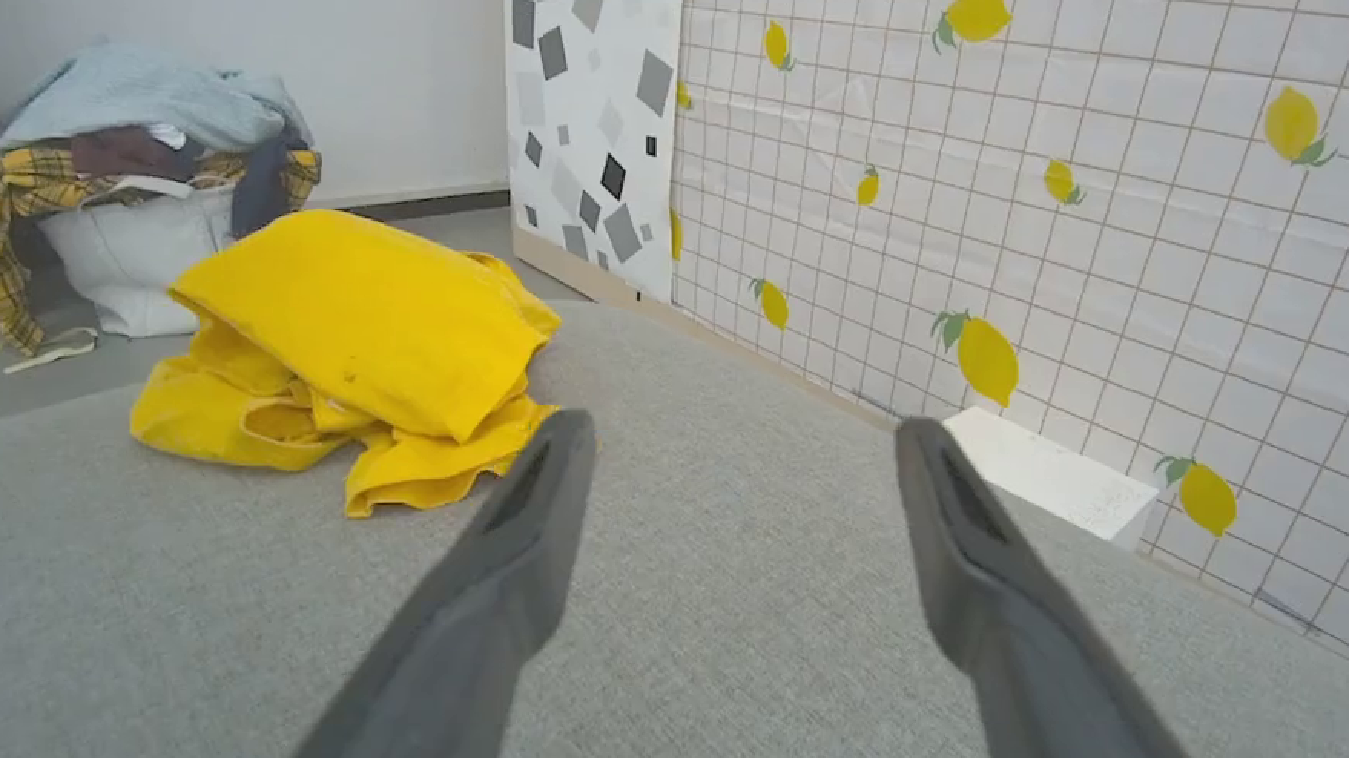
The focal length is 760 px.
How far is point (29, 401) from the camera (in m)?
1.038
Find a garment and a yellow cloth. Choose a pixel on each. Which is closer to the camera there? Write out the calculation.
Garment: pixel (118, 86), depth: about 111.3 cm
Yellow cloth: pixel (370, 332), depth: about 31.9 cm
Compare the depths: 31.9 < 111.3
Closer: yellow cloth
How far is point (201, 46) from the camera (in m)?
1.461
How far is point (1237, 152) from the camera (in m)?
0.638
